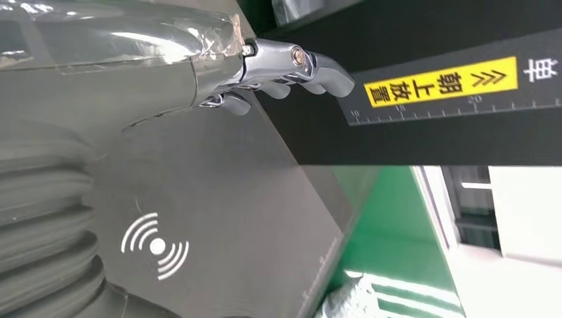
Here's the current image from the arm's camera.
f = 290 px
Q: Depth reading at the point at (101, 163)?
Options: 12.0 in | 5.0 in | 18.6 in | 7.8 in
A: 7.8 in
